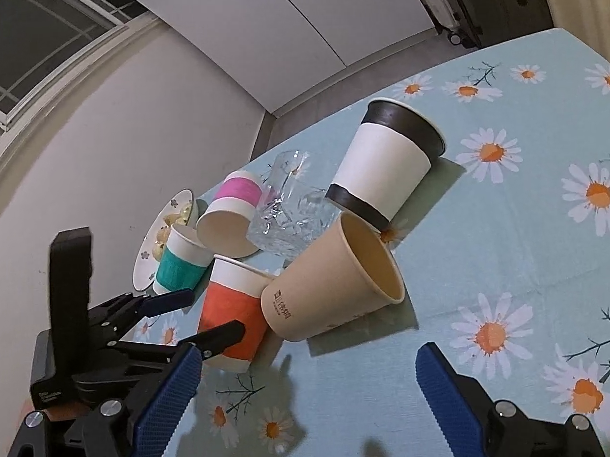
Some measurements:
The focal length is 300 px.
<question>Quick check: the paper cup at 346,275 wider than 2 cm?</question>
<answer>yep</answer>
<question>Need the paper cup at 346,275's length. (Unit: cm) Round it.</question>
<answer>Probably 10 cm.</answer>
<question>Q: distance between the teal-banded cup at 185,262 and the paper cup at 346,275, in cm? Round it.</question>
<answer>I get 25 cm.</answer>
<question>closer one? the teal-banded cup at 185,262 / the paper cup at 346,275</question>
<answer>It looks like the paper cup is nearer.</answer>
